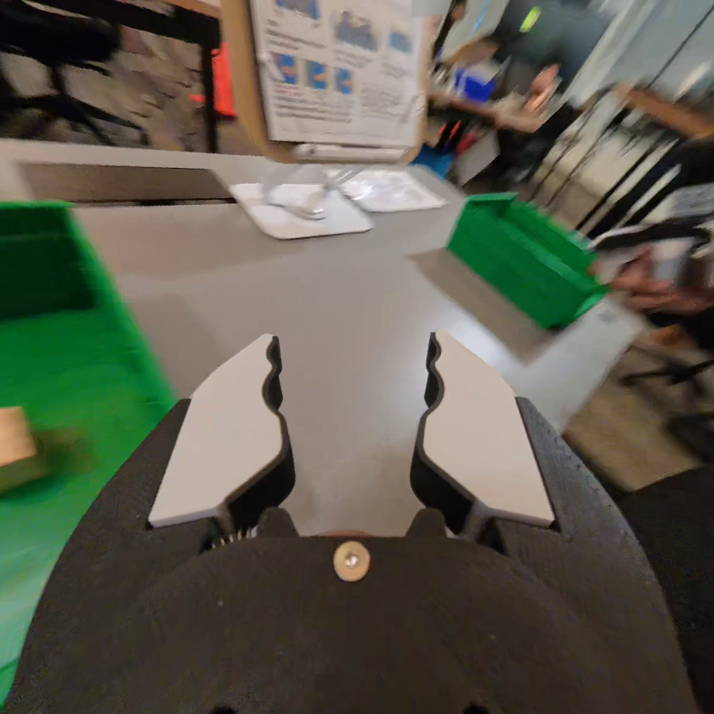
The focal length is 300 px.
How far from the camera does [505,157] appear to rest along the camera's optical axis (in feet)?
10.472

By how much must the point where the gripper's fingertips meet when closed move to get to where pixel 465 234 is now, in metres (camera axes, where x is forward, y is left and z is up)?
(0.458, -0.218, 0.236)

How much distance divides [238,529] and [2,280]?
33.9 centimetres

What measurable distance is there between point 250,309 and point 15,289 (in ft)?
0.648

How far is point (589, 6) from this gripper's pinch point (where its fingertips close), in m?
7.090

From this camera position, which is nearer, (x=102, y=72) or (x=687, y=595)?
(x=687, y=595)

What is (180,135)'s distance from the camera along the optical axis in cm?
209.1

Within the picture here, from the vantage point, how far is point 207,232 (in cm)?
43.7

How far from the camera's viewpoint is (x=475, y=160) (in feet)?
9.876

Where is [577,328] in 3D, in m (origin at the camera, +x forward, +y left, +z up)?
(0.600, -0.441, 0.058)

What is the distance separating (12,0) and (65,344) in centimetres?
201.1

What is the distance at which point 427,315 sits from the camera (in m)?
0.477

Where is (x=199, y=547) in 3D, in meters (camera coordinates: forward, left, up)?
(0.056, 0.029, -0.035)

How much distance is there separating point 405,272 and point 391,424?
1.026ft

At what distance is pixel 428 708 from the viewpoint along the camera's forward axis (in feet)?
0.119

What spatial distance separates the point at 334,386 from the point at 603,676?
306 mm

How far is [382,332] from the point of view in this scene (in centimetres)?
42.0

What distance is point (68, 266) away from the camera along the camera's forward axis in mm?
270

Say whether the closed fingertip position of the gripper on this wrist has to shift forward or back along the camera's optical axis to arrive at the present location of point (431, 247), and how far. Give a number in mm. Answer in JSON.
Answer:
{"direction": "forward", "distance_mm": 485}

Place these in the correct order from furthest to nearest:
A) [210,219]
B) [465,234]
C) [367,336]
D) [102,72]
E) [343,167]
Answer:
[102,72] > [343,167] > [465,234] > [210,219] > [367,336]

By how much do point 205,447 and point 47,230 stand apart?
30.3 centimetres

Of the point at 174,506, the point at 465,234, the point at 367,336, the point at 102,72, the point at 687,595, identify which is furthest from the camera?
the point at 102,72

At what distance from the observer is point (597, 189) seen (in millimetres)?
4684

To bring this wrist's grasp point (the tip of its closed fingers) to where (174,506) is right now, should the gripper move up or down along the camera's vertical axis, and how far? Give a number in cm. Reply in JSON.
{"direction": "down", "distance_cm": 4.1}

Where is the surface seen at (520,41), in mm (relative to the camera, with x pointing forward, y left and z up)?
(4571, -2500, 4809)

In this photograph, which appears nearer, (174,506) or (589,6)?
(174,506)

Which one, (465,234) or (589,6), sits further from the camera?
(589,6)
